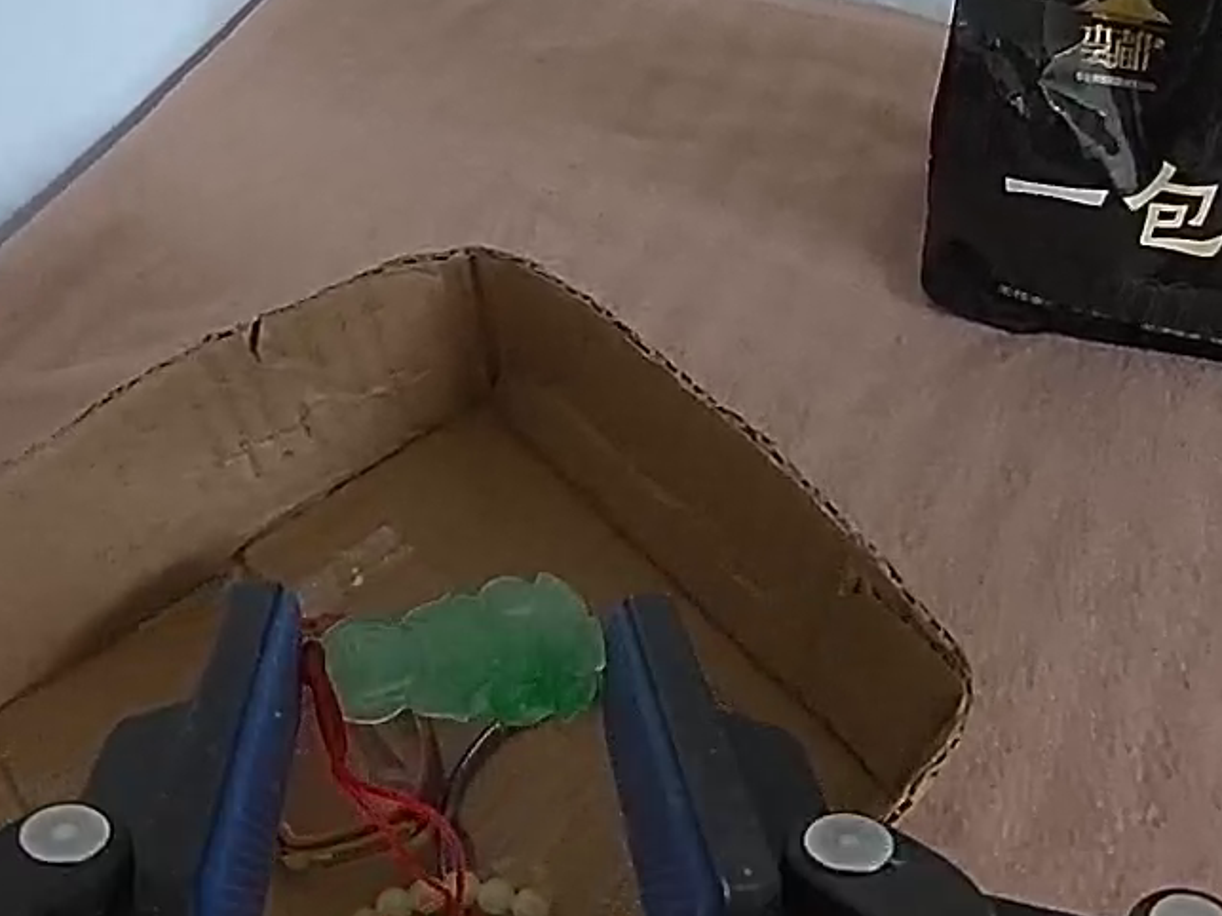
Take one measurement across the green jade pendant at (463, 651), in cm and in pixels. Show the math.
Physical size: about 1.5 cm
Endpoints: (452, 593), (477, 726)
Apparent size = sqrt((477 - 452)^2 + (726 - 593)^2) = 135 px
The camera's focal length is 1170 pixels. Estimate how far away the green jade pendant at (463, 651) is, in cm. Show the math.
Depth = focal length * physical size / apparent size = 1170 * 1.5 / 135 = 13.0 cm
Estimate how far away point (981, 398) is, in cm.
30.8
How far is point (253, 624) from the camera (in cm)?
11.1
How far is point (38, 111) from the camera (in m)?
0.429
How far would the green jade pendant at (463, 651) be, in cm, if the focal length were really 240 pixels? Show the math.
Depth = focal length * physical size / apparent size = 240 * 1.5 / 135 = 2.7 cm
